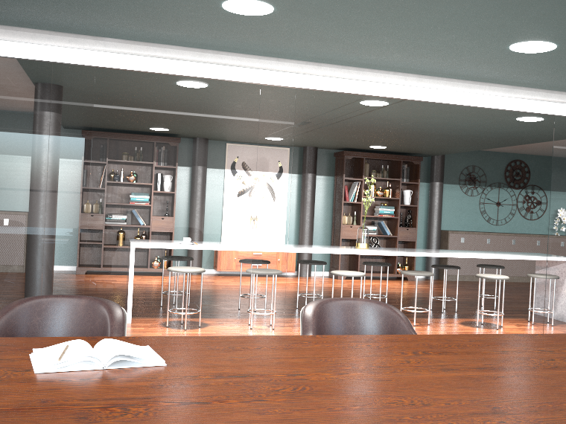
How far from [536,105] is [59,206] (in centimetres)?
340

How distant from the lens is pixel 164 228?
4.18 meters

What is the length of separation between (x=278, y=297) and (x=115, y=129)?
1.50 metres

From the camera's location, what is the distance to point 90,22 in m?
3.63

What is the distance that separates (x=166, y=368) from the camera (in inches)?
59.9

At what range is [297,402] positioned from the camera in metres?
1.30

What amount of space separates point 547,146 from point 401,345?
9.19 m

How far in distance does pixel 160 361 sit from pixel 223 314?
275cm

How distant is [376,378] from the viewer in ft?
4.97

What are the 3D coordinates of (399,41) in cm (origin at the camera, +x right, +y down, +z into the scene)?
(64, -94, 362)

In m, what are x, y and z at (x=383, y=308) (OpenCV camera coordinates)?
(0.37, 0.35, 2.40)

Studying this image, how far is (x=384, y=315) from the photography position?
2.39 metres

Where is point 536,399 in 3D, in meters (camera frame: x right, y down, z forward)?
(0.54, 0.40, 1.39)

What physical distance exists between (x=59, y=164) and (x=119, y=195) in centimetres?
39

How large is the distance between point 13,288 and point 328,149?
23.3ft

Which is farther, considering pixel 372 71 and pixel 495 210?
pixel 495 210

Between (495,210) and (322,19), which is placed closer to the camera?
(322,19)

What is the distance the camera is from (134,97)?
162 inches

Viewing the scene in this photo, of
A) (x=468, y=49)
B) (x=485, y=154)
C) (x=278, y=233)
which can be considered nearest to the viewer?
(x=468, y=49)

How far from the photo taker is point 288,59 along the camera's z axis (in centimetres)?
426

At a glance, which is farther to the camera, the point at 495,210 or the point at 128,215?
the point at 495,210

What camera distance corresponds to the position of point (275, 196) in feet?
14.3

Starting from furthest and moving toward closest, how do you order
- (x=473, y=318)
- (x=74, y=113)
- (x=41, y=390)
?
(x=473, y=318) > (x=74, y=113) > (x=41, y=390)
